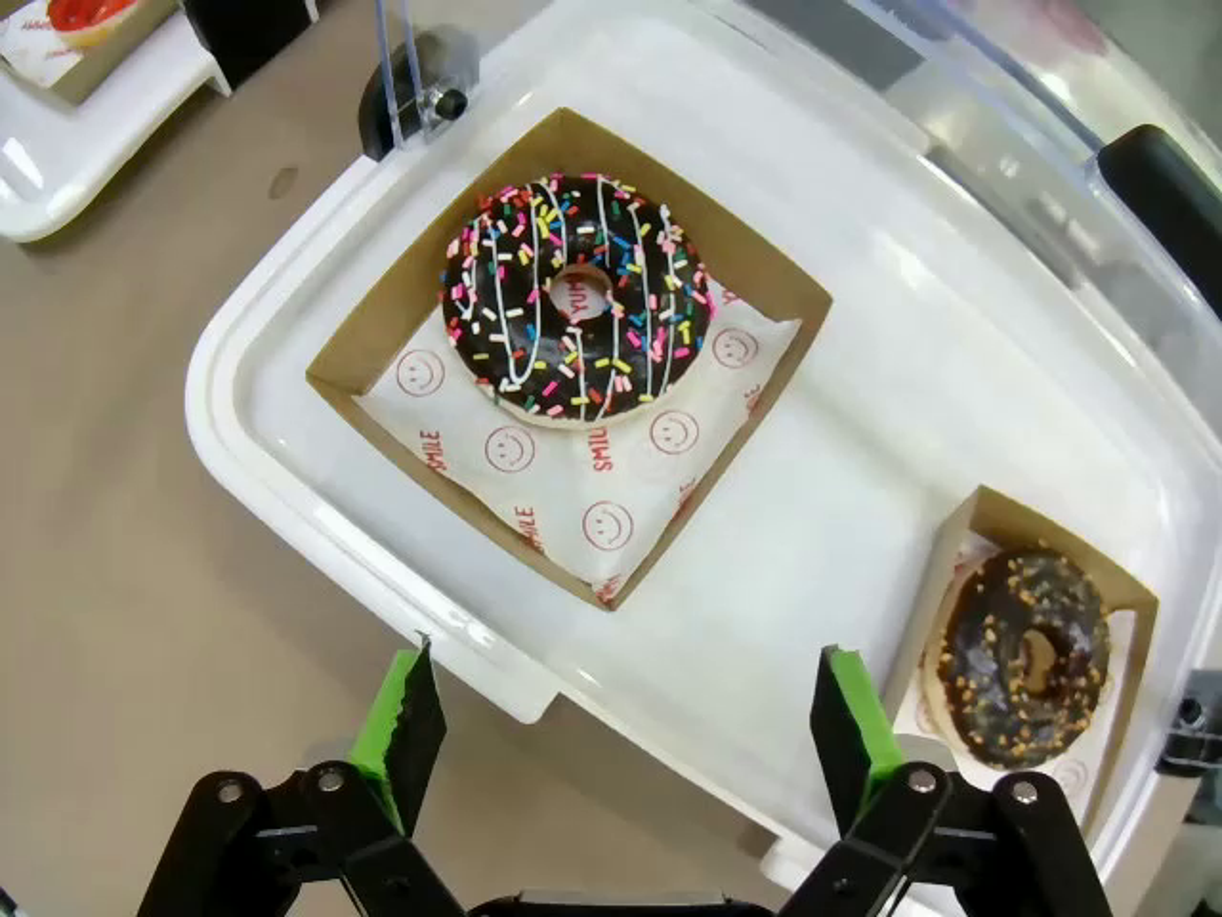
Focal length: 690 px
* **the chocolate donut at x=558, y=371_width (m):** 0.088
